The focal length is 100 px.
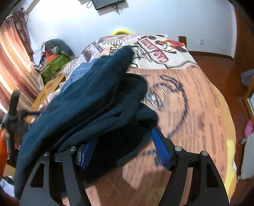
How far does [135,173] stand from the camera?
12.6cm

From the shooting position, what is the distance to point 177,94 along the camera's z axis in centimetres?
19.1

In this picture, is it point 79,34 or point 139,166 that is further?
point 79,34

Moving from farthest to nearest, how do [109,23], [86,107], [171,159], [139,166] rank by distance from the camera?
[109,23]
[139,166]
[86,107]
[171,159]

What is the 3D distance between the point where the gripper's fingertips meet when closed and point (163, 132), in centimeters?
7.8

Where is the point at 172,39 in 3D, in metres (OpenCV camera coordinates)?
(0.697, -0.967, 1.058)

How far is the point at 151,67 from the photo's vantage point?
287 millimetres

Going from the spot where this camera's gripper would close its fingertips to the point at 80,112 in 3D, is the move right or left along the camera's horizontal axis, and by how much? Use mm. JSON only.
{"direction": "left", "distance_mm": 43}

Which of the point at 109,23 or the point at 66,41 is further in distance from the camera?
the point at 66,41

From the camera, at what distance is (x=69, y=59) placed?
4.709 ft

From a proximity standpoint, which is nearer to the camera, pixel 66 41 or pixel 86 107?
pixel 86 107

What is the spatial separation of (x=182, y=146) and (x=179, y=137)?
1.9cm

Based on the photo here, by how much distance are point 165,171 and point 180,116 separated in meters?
0.104

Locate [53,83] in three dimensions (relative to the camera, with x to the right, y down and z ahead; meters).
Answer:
(-0.648, -0.204, 0.710)

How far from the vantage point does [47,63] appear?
3.470 ft

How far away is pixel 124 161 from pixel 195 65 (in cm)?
33.5

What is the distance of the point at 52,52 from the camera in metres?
1.134

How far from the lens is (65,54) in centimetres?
129.1

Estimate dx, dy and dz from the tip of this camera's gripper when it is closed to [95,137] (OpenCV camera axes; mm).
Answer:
(-31, -3, -35)

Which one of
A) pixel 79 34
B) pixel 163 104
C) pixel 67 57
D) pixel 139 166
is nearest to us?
pixel 139 166

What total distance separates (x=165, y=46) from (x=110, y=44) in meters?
0.345

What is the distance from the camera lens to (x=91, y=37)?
3.849 ft

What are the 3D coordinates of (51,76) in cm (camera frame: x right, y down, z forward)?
(-121.6, -48.8, 126.9)

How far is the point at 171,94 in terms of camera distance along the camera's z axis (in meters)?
0.196

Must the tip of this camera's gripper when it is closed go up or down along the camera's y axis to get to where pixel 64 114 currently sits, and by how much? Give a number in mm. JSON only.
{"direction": "up", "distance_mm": 28}

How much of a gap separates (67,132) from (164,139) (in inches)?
3.79

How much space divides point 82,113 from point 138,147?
0.105 meters
